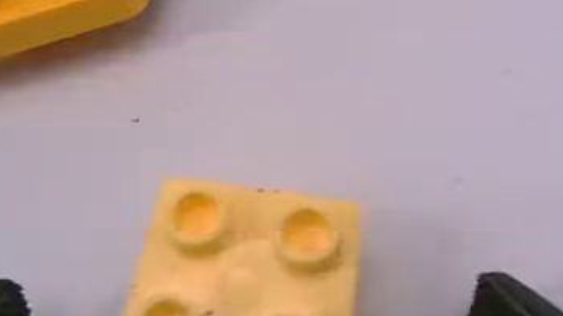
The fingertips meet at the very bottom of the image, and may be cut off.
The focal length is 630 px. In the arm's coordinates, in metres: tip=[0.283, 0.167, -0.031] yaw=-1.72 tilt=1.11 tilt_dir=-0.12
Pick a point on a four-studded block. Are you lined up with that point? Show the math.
Four-studded block: at (239, 299)
Where the gripper would land, going straight down: (251, 311)
Error right in the picture ≈ -0.001 m
Error up in the picture ≈ -0.002 m
Picture right, in the arm's axes = (cos(yaw), sin(yaw)) = (cos(-1.72), sin(-1.72)) = (-0.149, -0.989)
Picture up, in the arm's axes = (-sin(yaw), cos(yaw)) = (0.989, -0.149)
Move = error right × picture right + error up × picture up = -0.001 × (-0.149, -0.989) + (-0.002) × (0.989, -0.149) = (-0.002, 0.001) m
New position = tip + move = (0.283, 0.167) + (-0.002, 0.001) = (0.281, 0.168) m
Length of the move = √((-0.002)² + 0.001²) = 0.002 m
Lined up (within 0.02 m)? 0.002 < 0.02, so yes
